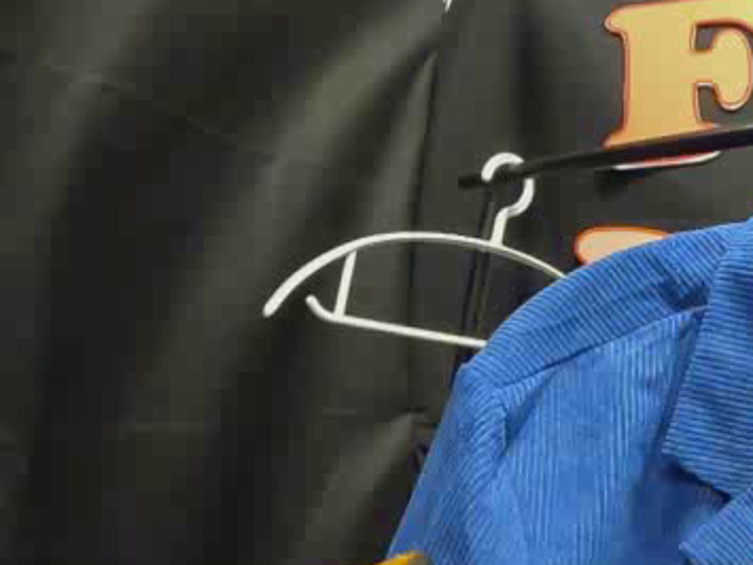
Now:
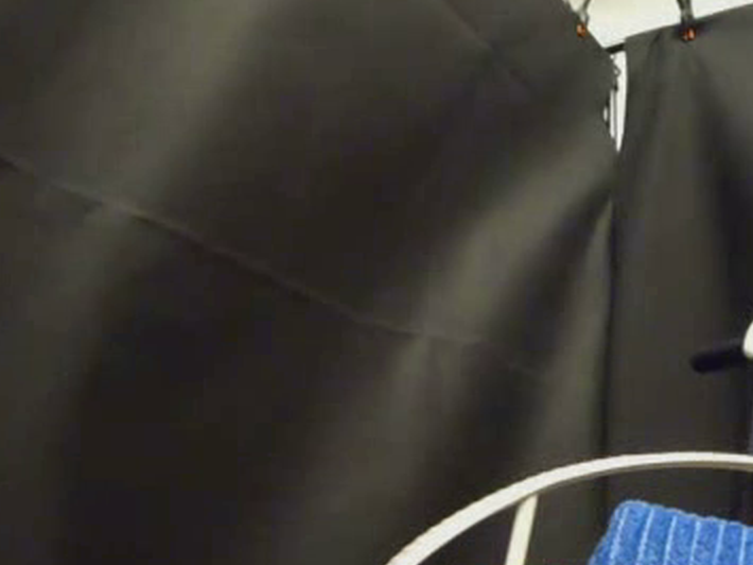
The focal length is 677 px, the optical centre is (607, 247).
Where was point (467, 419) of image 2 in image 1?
[310, 221]
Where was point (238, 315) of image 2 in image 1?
[167, 147]
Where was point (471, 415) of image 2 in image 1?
[313, 217]
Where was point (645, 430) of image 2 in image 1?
[438, 219]
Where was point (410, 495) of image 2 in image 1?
[271, 271]
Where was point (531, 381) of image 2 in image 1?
[360, 190]
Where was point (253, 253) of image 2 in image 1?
[176, 104]
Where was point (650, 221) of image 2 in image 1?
[460, 75]
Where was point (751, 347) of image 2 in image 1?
[487, 175]
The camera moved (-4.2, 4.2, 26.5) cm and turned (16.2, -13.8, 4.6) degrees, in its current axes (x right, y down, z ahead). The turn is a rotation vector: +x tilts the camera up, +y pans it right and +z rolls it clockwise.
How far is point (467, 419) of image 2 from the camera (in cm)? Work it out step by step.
Same point in image 1: (310, 221)
Lens distortion: too large to triangulate
Depth ~ 60.0 cm
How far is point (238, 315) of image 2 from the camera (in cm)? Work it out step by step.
Same point in image 1: (167, 147)
Lens distortion: too large to triangulate
Depth ~ 43.1 cm
